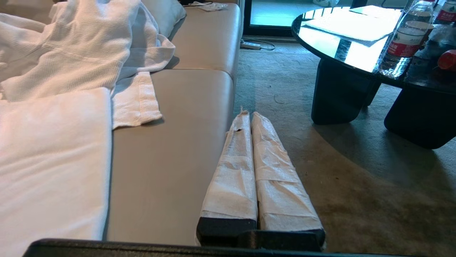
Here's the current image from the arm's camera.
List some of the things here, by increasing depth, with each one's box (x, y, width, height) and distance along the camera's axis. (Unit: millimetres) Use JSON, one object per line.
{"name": "white folded blanket", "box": [0, 87, 112, 170], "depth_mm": 388}
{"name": "white waffle-knit garment", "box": [0, 0, 175, 128], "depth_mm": 559}
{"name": "clear plastic bottle", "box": [379, 0, 56, 78], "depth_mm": 581}
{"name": "red round object", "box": [437, 50, 19, 21], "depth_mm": 689}
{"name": "black coffee table", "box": [291, 12, 165, 137], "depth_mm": 985}
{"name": "white paper sheet", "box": [303, 11, 91, 30], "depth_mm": 997}
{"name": "white power strip", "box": [240, 41, 21, 9], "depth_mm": 1921}

